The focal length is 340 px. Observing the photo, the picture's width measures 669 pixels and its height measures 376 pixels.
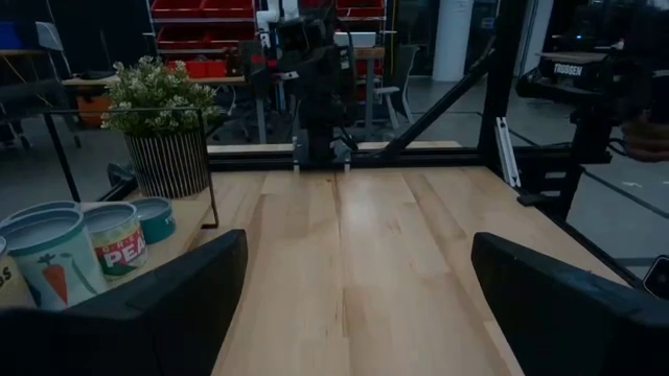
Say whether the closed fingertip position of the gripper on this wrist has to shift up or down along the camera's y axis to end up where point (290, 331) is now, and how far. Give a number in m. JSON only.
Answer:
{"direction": "down", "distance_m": 0.122}

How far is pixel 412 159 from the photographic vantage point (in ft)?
2.455

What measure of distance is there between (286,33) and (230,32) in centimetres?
339.7

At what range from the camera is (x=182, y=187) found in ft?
1.977

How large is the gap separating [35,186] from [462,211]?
3311 mm

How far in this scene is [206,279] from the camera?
0.254 feet

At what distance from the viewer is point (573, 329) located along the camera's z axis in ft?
0.227

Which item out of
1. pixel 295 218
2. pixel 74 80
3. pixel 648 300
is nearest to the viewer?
pixel 648 300

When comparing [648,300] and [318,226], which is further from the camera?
[318,226]

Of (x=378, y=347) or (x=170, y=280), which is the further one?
(x=378, y=347)

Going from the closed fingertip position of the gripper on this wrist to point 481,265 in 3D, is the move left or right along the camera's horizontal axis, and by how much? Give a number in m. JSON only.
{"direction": "right", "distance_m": 0.034}

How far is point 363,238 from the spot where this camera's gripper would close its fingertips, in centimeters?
38.6

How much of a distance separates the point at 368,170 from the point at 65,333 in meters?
0.698

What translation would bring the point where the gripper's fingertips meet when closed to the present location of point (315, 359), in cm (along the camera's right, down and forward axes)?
(-3.0, 13.5, 19.9)

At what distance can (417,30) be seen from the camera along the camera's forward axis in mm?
4451

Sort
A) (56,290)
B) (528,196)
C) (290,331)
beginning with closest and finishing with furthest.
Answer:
(56,290) < (290,331) < (528,196)

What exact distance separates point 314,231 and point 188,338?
440 millimetres

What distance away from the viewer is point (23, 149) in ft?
11.067

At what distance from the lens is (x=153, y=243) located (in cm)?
40.1

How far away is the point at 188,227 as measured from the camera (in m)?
0.440

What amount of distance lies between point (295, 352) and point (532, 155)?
66.8cm

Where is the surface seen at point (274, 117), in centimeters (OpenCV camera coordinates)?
(-69.0, -82.0, 375.5)

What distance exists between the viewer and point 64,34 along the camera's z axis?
334.6 cm

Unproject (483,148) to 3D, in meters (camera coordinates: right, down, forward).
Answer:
(0.323, -0.093, 0.742)

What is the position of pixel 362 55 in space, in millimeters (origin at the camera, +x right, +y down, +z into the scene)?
(206, -1087, 2709)

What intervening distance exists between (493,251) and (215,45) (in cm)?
379.8

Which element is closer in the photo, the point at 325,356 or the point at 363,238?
the point at 325,356
